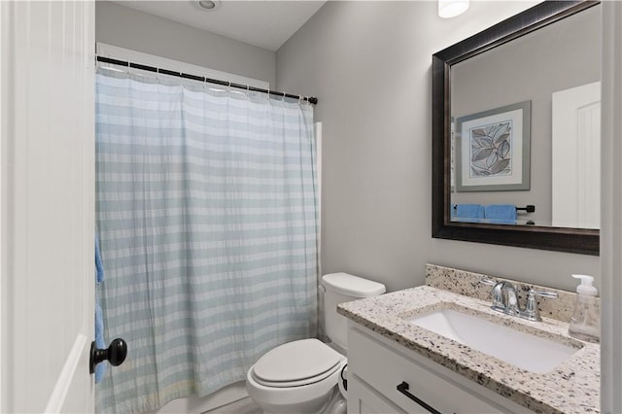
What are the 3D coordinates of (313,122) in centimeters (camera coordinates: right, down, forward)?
(2, -60, 220)

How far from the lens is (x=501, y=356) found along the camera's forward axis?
1.02m

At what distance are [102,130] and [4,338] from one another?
4.96 feet

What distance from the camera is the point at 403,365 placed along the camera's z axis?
0.90 meters

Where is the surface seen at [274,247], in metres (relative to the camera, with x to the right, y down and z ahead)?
(-0.23, 0.26, 1.99)

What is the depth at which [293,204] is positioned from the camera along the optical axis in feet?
6.77

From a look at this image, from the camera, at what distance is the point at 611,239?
0.32m

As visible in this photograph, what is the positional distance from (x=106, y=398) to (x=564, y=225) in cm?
208

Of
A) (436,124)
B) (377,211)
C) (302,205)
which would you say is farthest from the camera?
(302,205)

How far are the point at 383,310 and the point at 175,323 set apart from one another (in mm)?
1182

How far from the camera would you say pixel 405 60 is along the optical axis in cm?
155

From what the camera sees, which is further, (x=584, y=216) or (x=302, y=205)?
(x=302, y=205)

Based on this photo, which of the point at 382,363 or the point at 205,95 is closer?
the point at 382,363

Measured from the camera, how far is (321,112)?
217cm

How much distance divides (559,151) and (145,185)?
1777 millimetres

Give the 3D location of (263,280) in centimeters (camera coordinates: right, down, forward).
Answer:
(-30, 46, 195)

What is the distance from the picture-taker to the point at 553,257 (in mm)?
1051

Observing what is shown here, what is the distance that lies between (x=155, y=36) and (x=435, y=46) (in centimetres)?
193

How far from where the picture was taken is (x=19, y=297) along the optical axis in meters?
0.29

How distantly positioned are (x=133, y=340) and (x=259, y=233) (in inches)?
33.4

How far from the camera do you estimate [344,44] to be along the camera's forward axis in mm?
1961

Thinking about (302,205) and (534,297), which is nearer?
(534,297)

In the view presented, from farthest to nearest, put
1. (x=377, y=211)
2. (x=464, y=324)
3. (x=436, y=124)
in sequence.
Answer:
(x=377, y=211), (x=436, y=124), (x=464, y=324)
